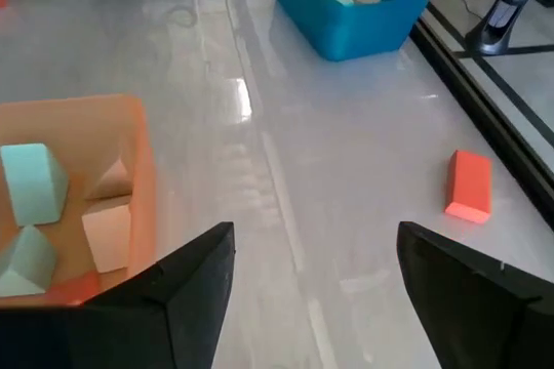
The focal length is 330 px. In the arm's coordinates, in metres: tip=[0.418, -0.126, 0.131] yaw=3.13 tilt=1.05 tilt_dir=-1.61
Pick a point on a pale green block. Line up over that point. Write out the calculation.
Pale green block: at (25, 262)
Where the gripper would land: (286, 343)
Offset right in the picture: about -0.157 m
Offset up in the picture: about 0.032 m
Picture right, in the arm's axes = (cos(yaw), sin(yaw)) = (cos(3.13), sin(3.13)) = (-1.000, 0.012)
Picture up, in the arm's axes = (-sin(yaw), cos(yaw)) = (-0.012, -1.000)
Move = offset right * picture right + offset up * picture up = -0.157 * (-1.000, 0.012) + 0.032 * (-0.012, -1.000) = (0.157, -0.034) m
Goal = tip + move = (0.418, -0.126) + (0.157, -0.034) = (0.575, -0.160) m
Length of the move = sqrt(0.157^2 + (-0.034)^2) = 0.161 m
Lined up before the move (within 0.02 m)? 0.161 >= 0.02, so no
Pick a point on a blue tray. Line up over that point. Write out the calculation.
Blue tray: at (350, 31)
Where the gripper would land: (286, 343)
Offset right in the picture: about 0.065 m
Offset up in the picture: about 0.292 m
Picture right, in the arm's axes = (cos(yaw), sin(yaw)) = (cos(3.13), sin(3.13)) = (-1.000, 0.012)
Picture up, in the arm's axes = (-sin(yaw), cos(yaw)) = (-0.012, -1.000)
Move = offset right * picture right + offset up * picture up = 0.065 * (-1.000, 0.012) + 0.292 * (-0.012, -1.000) = (-0.069, -0.291) m
Goal = tip + move = (0.418, -0.126) + (-0.069, -0.291) = (0.349, -0.417) m
Length of the move = sqrt((-0.069)^2 + (-0.291)^2) = 0.299 m
Lined up before the move (within 0.02 m)? 0.299 >= 0.02, so no
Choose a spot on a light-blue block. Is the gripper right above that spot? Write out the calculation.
Light-blue block: at (36, 175)
Where the gripper would land: (286, 343)
Offset right in the picture: about -0.180 m
Offset up in the picture: about 0.098 m
Picture right, in the arm's axes = (cos(yaw), sin(yaw)) = (cos(3.13), sin(3.13)) = (-1.000, 0.012)
Picture up, in the arm's axes = (-sin(yaw), cos(yaw)) = (-0.012, -1.000)
Move = offset right * picture right + offset up * picture up = -0.180 * (-1.000, 0.012) + 0.098 * (-0.012, -1.000) = (0.179, -0.100) m
Goal = tip + move = (0.418, -0.126) + (0.179, -0.100) = (0.597, -0.226) m
Length of the move = sqrt(0.179^2 + (-0.100)^2) = 0.205 m
Lined up (within 0.02 m)? 0.205 >= 0.02, so no
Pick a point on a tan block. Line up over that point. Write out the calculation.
Tan block: at (107, 216)
Where the gripper would land: (286, 343)
Offset right in the picture: about -0.120 m
Offset up in the picture: about 0.067 m
Picture right, in the arm's axes = (cos(yaw), sin(yaw)) = (cos(3.13), sin(3.13)) = (-1.000, 0.012)
Picture up, in the arm's axes = (-sin(yaw), cos(yaw)) = (-0.012, -1.000)
Move = offset right * picture right + offset up * picture up = -0.120 * (-1.000, 0.012) + 0.067 * (-0.012, -1.000) = (0.119, -0.068) m
Goal = tip + move = (0.418, -0.126) + (0.119, -0.068) = (0.537, -0.194) m
Length of the move = sqrt(0.119^2 + (-0.068)^2) = 0.137 m
Lined up before the move (within 0.02 m)? 0.137 >= 0.02, so no
